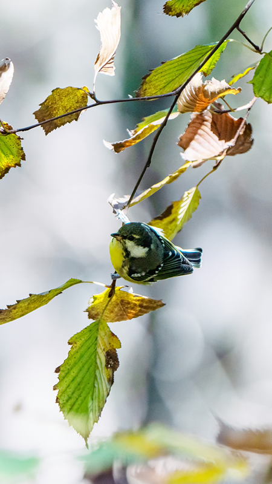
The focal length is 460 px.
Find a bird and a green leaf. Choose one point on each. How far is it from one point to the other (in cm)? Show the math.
Bird: at (149, 255), depth ≈ 48.7 cm
Green leaf: at (87, 376), depth ≈ 33.6 cm
Difference across the image ≈ 9.8 cm
Depth difference = 48.7 − 33.6 = 15.1 cm
Total distance = √(difference across the image² + depth difference²) = √(9.8² + 15.1²) = 18.0 cm
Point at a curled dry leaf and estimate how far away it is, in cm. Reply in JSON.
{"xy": [214, 137], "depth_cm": 37.8}
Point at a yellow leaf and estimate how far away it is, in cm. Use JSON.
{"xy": [121, 306], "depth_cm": 36.9}
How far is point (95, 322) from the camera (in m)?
0.357
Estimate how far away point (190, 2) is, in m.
0.328
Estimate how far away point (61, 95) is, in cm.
34.7
